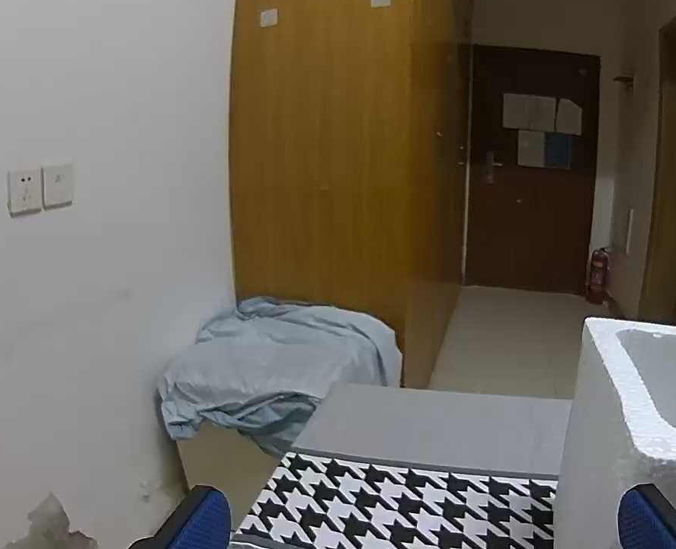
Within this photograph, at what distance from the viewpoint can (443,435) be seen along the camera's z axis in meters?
0.440

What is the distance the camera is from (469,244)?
150.62 inches

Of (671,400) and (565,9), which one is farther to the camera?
(565,9)

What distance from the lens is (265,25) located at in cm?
137.9

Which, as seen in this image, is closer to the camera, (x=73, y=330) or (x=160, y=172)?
(x=73, y=330)

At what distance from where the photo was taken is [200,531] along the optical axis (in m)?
0.093

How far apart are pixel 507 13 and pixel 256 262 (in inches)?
125.84

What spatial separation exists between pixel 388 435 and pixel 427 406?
0.242 feet

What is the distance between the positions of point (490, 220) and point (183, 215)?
2966 millimetres

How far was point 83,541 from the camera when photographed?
868 mm

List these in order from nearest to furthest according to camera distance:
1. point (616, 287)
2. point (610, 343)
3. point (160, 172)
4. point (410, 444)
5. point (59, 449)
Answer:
point (610, 343) < point (410, 444) < point (59, 449) < point (160, 172) < point (616, 287)

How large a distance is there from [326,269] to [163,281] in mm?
518

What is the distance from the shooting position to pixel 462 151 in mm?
3255

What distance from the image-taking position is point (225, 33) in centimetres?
137.1

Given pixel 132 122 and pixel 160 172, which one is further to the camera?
pixel 160 172

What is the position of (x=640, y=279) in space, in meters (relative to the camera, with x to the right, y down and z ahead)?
(1.895, -0.026, 2.534)

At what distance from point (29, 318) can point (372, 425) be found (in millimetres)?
757

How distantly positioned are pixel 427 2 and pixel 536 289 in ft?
9.436

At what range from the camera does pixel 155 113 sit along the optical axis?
44.91 inches

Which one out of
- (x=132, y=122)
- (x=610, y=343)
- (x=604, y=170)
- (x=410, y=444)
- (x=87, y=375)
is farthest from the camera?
(x=604, y=170)

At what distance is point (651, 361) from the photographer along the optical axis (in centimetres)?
26.1

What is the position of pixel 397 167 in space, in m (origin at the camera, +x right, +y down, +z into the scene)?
(0.166, -0.318, 1.352)

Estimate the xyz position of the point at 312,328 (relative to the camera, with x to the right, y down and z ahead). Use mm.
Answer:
(-76, 159, 1393)
